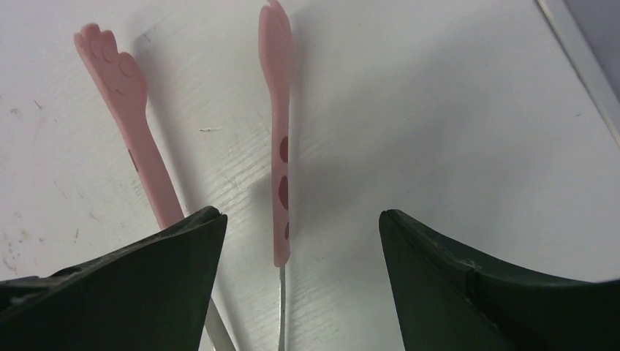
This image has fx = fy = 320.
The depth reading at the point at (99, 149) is 18.9 centimeters.
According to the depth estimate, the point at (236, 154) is 18.1 centimeters from the camera.
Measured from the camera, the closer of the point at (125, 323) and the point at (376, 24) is the point at (125, 323).
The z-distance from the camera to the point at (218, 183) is 18.3 centimeters.
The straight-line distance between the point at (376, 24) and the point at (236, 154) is 10.4 centimeters.
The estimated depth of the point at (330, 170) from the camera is 17.6 centimeters.
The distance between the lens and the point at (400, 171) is 17.3 centimeters.
